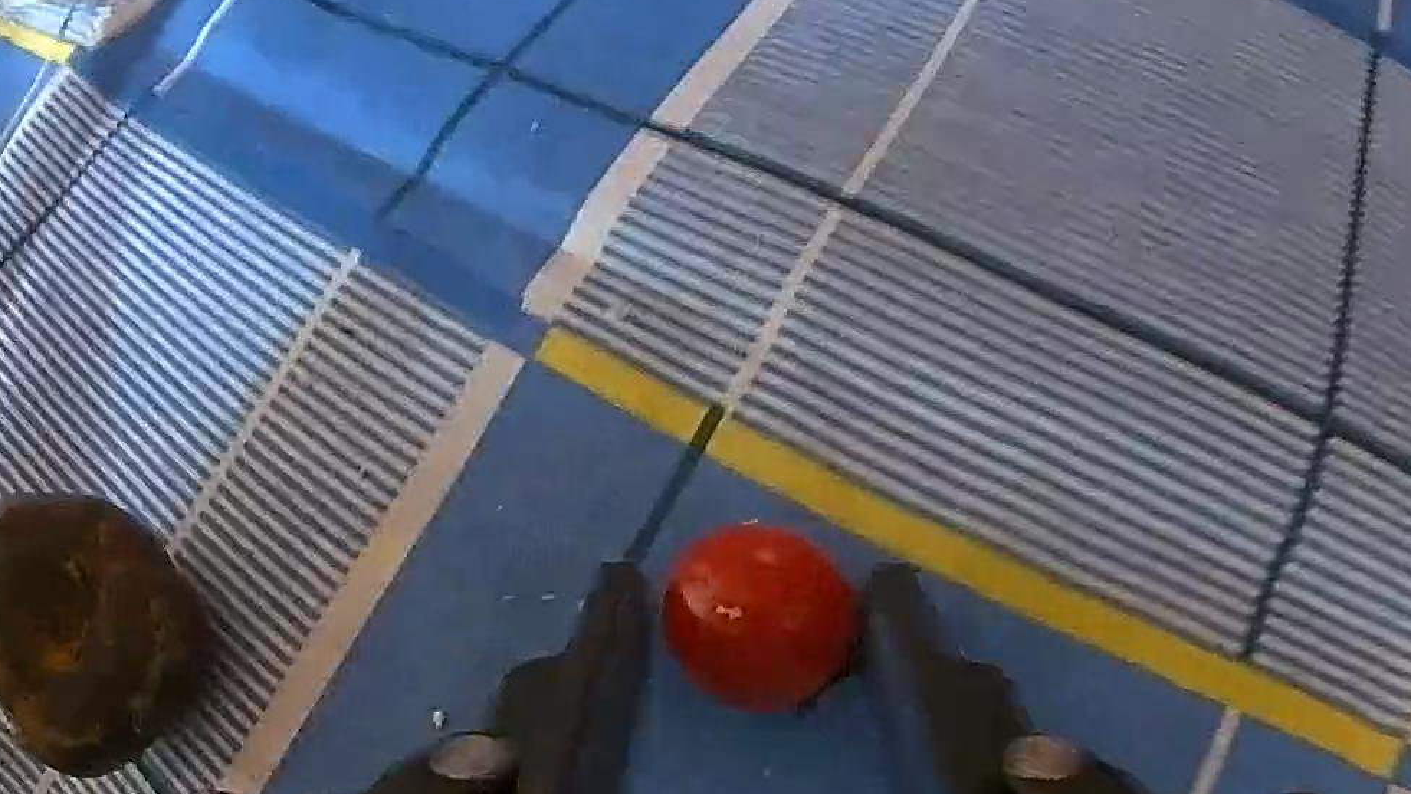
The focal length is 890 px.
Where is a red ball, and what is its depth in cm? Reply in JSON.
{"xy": [760, 616], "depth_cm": 10.8}
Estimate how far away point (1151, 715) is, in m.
0.115
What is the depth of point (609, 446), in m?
0.141
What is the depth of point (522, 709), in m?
0.085
